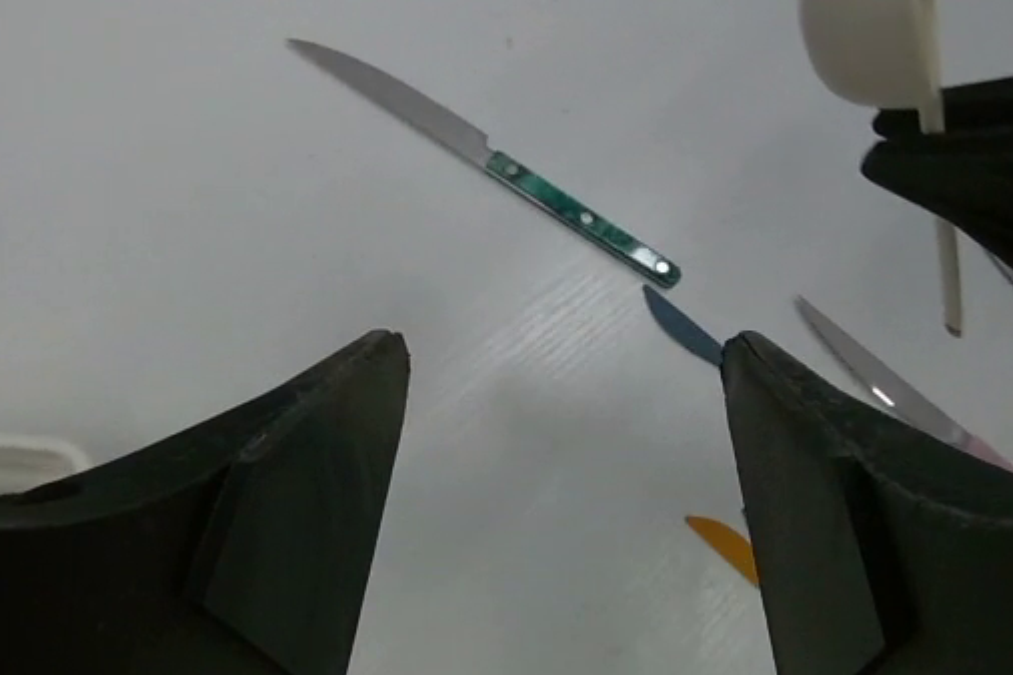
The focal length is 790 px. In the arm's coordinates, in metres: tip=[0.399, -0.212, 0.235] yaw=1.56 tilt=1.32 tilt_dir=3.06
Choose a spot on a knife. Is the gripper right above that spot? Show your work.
Knife: at (391, 93)
Spot straight below the gripper: (451, 491)
Error right in the image ≈ -0.045 m
Error up in the image ≈ 0.197 m
Image right, in the arm's axes = (cos(yaw), sin(yaw)) = (cos(1.56), sin(1.56)) = (0.011, 1.000)
Image up, in the arm's axes = (-sin(yaw), cos(yaw)) = (-1.000, 0.011)
Move = error right × image right + error up × image up = -0.045 × (0.011, 1.000) + 0.197 × (-1.000, 0.011) = (-0.197, -0.043) m
Target = tip + move = (0.399, -0.212) + (-0.197, -0.043) = (0.202, -0.255) m
Length of the move = √((-0.197)² + (-0.043)²) = 0.202 m
Lined up (within 0.02 m)? 0.202 ≥ 0.02, so no
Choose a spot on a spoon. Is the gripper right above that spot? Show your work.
Spoon: at (867, 1)
Spot straight below the gripper: (451, 491)
Error right in the image ≈ 0.058 m
Error up in the image ≈ 0.069 m
Image right, in the arm's axes = (cos(yaw), sin(yaw)) = (cos(1.56), sin(1.56)) = (0.011, 1.000)
Image up, in the arm's axes = (-sin(yaw), cos(yaw)) = (-1.000, 0.011)
Move = error right × image right + error up × image up = 0.058 × (0.011, 1.000) + 0.069 × (-1.000, 0.011) = (-0.068, 0.059) m
Target = tip + move = (0.399, -0.212) + (-0.068, 0.059) = (0.331, -0.153) m
Length of the move = √((-0.068)² + 0.059²) = 0.090 m
Lined up (within 0.02 m)? 0.090 ≥ 0.02, so no
